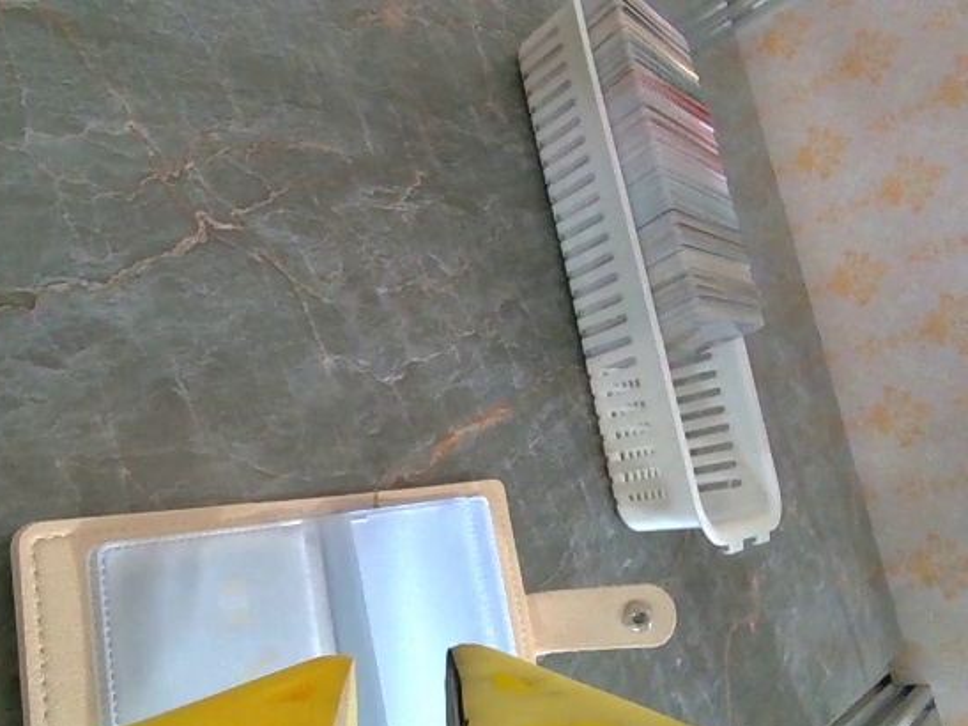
How far is the beige snap-tab wallet near (280,592) laterally from where the fingertips are? No need to be exact. Answer: left 3 cm
Tell me the distance from the viewpoint to the beige snap-tab wallet near (280,592). No need to be exact. Answer: about 17 cm
Does the card holder near (593,266) appear on the left or right relative to the tool tip? Answer: right
Moving forward 12 cm along where it's aimed, does the hand stay short of the card holder near (593,266)? Answer yes or no. Answer: yes
